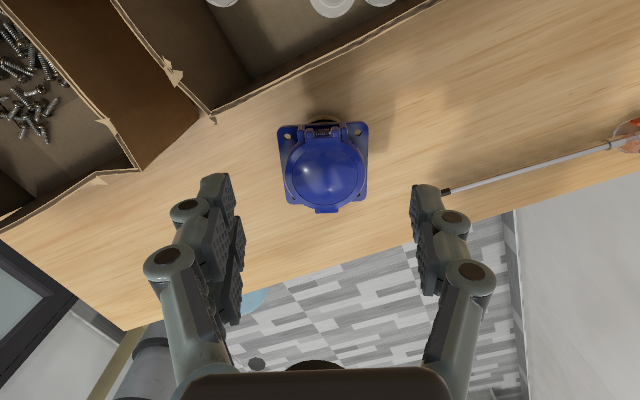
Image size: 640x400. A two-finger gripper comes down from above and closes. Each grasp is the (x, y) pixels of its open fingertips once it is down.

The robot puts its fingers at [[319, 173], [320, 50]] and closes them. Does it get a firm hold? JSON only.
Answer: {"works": false, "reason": "finger_hits_object"}

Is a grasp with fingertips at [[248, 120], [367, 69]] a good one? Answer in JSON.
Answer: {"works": false, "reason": "slips"}

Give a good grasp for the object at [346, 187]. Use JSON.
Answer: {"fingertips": [[267, 159], [381, 155]]}

